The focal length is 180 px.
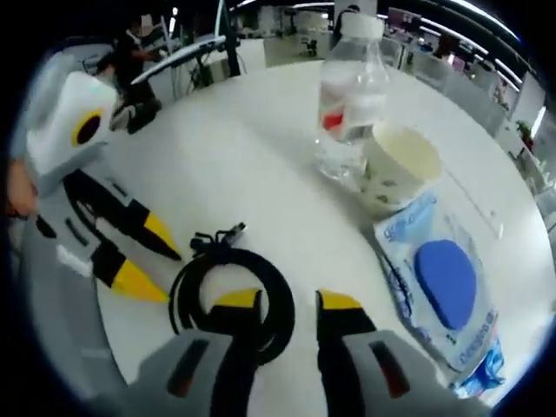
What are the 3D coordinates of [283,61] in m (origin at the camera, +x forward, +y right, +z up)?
(2.855, -0.061, 3.121)

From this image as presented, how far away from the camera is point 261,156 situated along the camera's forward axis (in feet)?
0.76

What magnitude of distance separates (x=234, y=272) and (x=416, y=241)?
0.18m

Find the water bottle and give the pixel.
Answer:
(349, 100)

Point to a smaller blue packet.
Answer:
(495, 356)

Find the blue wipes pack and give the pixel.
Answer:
(443, 278)

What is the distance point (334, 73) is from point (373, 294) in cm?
19.0

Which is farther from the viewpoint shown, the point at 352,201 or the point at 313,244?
the point at 352,201

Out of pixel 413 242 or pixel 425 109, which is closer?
pixel 413 242

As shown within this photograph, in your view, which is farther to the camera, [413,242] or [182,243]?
[182,243]

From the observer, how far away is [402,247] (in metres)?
0.15

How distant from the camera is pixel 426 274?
129 mm

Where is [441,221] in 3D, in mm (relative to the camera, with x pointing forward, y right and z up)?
(152, 177, -13)

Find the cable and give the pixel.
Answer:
(186,287)

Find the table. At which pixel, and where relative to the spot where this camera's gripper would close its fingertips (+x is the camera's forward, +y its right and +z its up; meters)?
(217, 148), offset (0.118, -0.114, 0.147)

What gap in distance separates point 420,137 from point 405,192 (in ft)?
0.20

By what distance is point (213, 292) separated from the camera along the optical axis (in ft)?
0.48

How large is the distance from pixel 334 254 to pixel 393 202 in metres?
0.07

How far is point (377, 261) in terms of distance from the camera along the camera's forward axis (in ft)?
0.50

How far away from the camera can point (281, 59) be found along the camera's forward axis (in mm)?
2966

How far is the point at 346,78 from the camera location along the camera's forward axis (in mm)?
106

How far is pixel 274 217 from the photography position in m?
0.18

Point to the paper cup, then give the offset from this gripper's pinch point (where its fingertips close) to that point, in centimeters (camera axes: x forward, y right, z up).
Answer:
[400,170], offset (-1.5, 7.2, 8.5)
